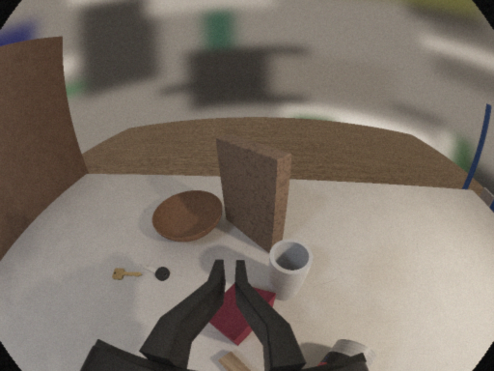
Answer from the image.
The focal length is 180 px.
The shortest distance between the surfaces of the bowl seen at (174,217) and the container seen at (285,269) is 0.099 meters.
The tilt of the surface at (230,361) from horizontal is 1°.
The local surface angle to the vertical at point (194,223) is 90°.
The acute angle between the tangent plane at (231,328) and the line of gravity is 54°.
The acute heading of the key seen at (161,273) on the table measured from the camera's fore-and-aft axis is 66°.
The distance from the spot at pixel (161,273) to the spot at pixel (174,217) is 0.113 meters.
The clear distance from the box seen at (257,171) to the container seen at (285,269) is 0.032 meters.
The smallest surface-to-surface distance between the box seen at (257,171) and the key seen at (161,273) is 0.126 meters.
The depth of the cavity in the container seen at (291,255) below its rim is 0.065 meters.
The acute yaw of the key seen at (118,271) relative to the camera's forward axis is 82°.
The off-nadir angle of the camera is 58°.
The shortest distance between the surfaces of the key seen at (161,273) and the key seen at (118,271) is 0.008 meters.
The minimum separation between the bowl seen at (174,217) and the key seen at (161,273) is 0.040 meters.
